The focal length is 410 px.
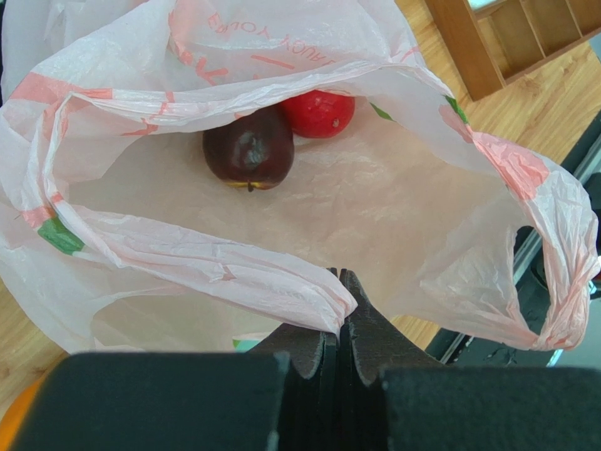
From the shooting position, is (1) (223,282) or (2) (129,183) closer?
(1) (223,282)

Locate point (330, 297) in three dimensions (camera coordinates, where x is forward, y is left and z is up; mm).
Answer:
(98, -7, -17)

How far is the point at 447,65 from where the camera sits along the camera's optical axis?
47.5 cm

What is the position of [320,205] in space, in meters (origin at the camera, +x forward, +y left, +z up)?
(0.391, -0.020, 0.019)

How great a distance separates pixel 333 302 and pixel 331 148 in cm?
31.3

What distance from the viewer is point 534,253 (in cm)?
49.8

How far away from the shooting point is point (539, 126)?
522 mm

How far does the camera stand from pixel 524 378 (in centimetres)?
3.1

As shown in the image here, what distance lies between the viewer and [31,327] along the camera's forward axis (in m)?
0.323

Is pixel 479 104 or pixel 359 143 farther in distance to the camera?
pixel 479 104

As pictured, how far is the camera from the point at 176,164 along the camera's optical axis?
0.366 metres

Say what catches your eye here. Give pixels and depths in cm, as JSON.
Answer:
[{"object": "dark maroon fruit", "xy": [248, 148], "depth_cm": 32.1}, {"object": "red fruit", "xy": [318, 113], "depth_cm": 34.7}, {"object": "pink plastic bag", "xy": [330, 216], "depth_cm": 39.0}]

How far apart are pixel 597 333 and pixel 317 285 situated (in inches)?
23.74

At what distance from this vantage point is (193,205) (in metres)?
0.368

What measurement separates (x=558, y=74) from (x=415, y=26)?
0.247 m

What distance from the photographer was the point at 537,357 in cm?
48.5

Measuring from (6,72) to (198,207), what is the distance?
15.8cm

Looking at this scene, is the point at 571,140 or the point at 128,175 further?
the point at 571,140
